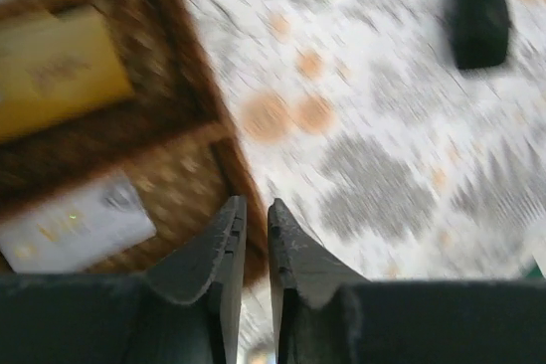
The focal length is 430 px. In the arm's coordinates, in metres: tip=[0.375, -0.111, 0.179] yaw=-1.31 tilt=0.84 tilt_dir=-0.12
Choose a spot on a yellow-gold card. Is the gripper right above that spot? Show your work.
Yellow-gold card: at (9, 79)
Going straight down, the gripper lands at: (171, 154)
Gap right in the picture ≈ -0.094 m
Gap up in the picture ≈ 0.048 m
Picture right, in the arm's axes = (cos(yaw), sin(yaw)) = (cos(-1.31), sin(-1.31)) = (0.258, -0.966)
Picture up, in the arm's axes = (-sin(yaw), cos(yaw)) = (0.966, 0.258)
Move = gap right × picture right + gap up × picture up = -0.094 × (0.258, -0.966) + 0.048 × (0.966, 0.258) = (0.022, 0.103) m
Goal = tip + move = (0.375, -0.111) + (0.022, 0.103) = (0.397, -0.008) m
Length of the move = √(0.022² + 0.103²) = 0.105 m
Lined up (within 0.02 m)? 0.105 ≥ 0.02, so no
